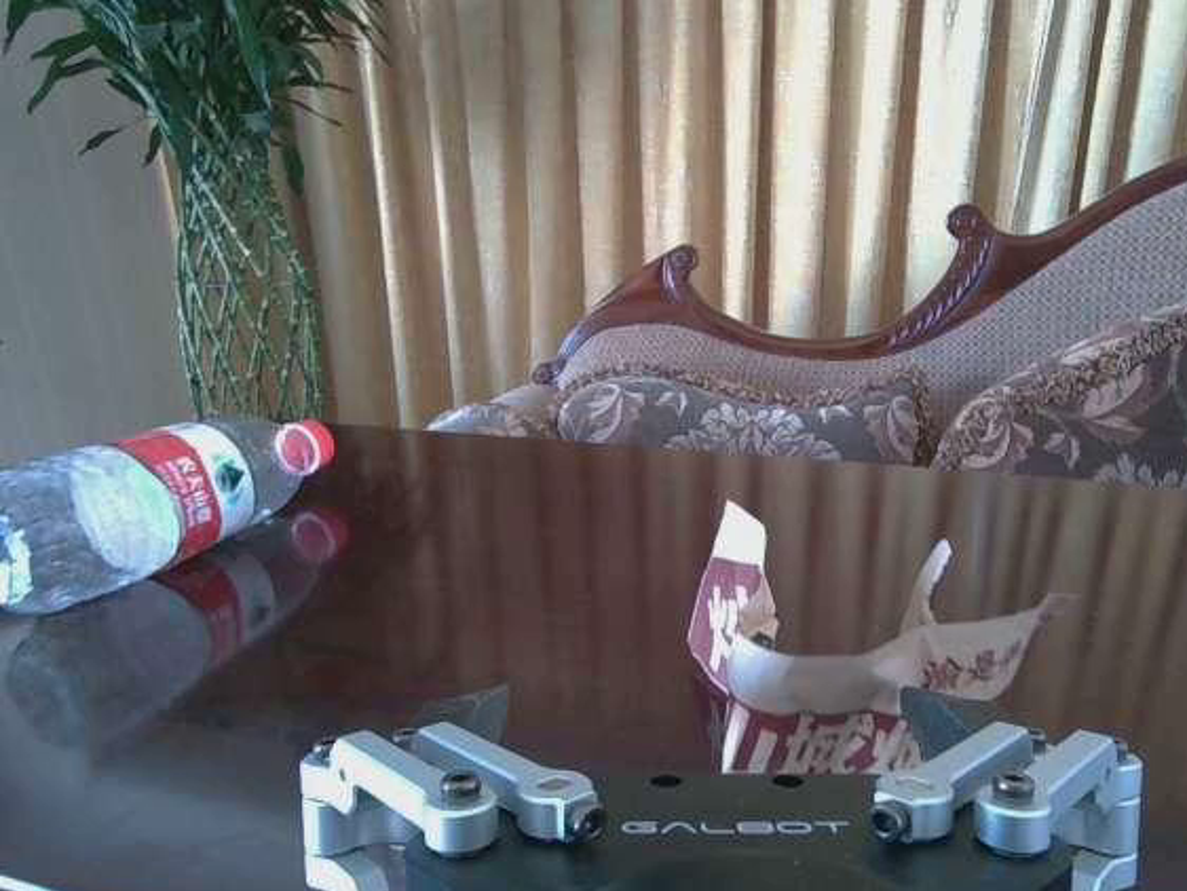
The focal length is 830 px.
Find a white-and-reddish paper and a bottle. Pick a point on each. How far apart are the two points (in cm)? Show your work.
White-and-reddish paper: at (799, 712), depth ≈ 29.7 cm
Bottle: at (96, 518), depth ≈ 37.1 cm
Gap in the image plane ≈ 31.4 cm
Depth gap = 37.1 − 29.7 = 7.4 cm
Distance = √(gap in the image plane² + depth gap²) = √(31.4² + 7.4²) = 32.3 cm
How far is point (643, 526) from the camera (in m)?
0.473
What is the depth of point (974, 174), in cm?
199.2
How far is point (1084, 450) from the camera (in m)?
1.342
